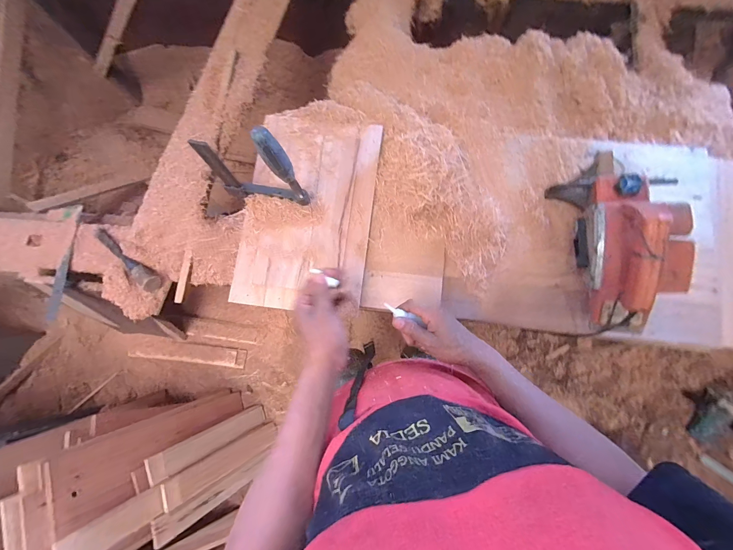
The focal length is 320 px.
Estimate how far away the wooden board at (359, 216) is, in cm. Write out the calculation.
Edges: (373, 125), (351, 300)
True span ≈ 34.2 cm
Apparent span = √((373 - 351)² + (300 - 125)²) = 176 px
Depth = focal length × true span / apparent span = 320 × 34.2 / 176 = 62.2 cm
